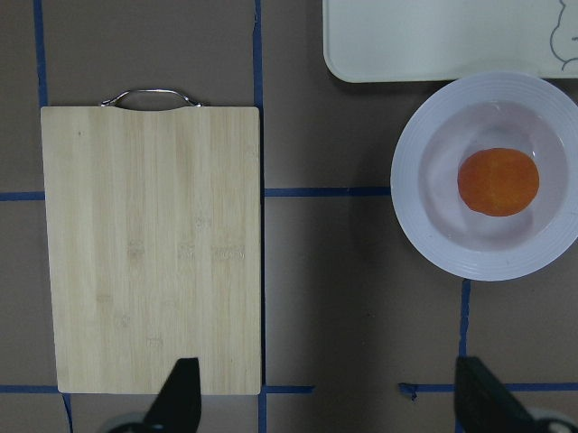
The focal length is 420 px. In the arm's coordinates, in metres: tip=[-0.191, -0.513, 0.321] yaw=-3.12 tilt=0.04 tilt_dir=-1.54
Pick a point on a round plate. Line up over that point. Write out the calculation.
Round plate: at (512, 110)
Where the gripper would land: (304, 247)
Error right in the image: about 0.224 m
Error up in the image: about 0.146 m
Image right, in the arm's axes = (cos(yaw), sin(yaw)) = (cos(-3.12), sin(-3.12)) = (-1.000, -0.022)
Image up, in the arm's axes = (-sin(yaw), cos(yaw)) = (0.022, -1.000)
Move = error right * image right + error up * image up = 0.224 * (-1.000, -0.022) + 0.146 * (0.022, -1.000) = (-0.221, -0.151) m
Target = tip + move = (-0.191, -0.513) + (-0.221, -0.151) = (-0.412, -0.664) m
Distance to move = sqrt((-0.221)^2 + (-0.151)^2) = 0.268 m
Lined up already (within 0.02 m)? 0.268 >= 0.02, so no
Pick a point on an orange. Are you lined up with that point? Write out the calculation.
Orange: at (498, 179)
Where the gripper would land: (304, 247)
Error right in the image: about 0.187 m
Error up in the image: about 0.072 m
Image right, in the arm's axes = (cos(yaw), sin(yaw)) = (cos(-3.12), sin(-3.12)) = (-1.000, -0.022)
Image up, in the arm's axes = (-sin(yaw), cos(yaw)) = (0.022, -1.000)
Move = error right * image right + error up * image up = 0.187 * (-1.000, -0.022) + 0.072 * (0.022, -1.000) = (-0.185, -0.076) m
Target = tip + move = (-0.191, -0.513) + (-0.185, -0.076) = (-0.376, -0.589) m
Distance to move = sqrt((-0.185)^2 + (-0.076)^2) = 0.200 m
Lined up (within 0.02 m)? 0.200 >= 0.02, so no
